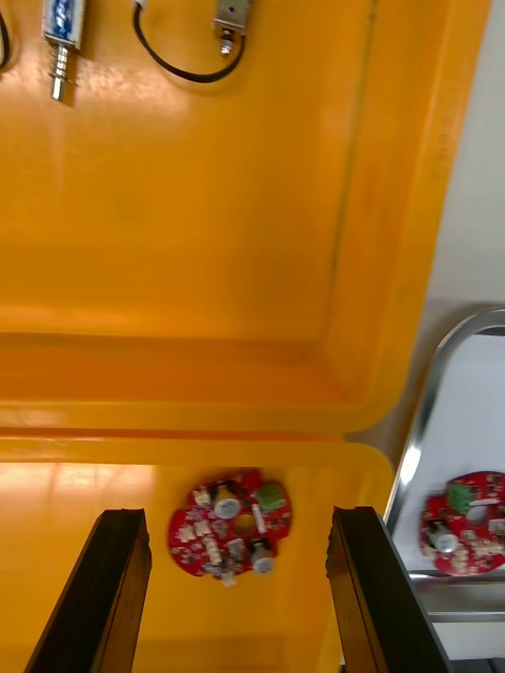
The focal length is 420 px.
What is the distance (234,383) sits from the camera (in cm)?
20.9

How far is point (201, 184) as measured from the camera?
0.218 meters

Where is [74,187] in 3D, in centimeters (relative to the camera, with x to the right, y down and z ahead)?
(-8.7, -7.2, 21.3)

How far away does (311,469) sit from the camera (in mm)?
290

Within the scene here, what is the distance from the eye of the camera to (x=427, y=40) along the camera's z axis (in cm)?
15.6

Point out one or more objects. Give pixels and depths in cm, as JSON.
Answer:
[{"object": "board", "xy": [467, 526], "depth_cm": 31.4}]

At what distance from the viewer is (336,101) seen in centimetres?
21.0

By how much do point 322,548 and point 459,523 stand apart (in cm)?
11.6

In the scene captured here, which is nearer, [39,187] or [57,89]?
[57,89]

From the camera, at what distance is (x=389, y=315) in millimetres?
183

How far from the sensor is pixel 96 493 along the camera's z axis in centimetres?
28.0

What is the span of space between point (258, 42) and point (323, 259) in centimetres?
11.4

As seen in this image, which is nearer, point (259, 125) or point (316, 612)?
point (259, 125)

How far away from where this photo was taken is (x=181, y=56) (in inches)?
7.75

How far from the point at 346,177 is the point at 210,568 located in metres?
0.277

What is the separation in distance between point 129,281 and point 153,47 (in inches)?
4.56

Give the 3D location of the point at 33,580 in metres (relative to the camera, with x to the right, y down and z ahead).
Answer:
(-0.155, 0.189, 0.303)

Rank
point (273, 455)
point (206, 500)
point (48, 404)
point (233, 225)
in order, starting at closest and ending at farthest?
point (48, 404)
point (273, 455)
point (233, 225)
point (206, 500)
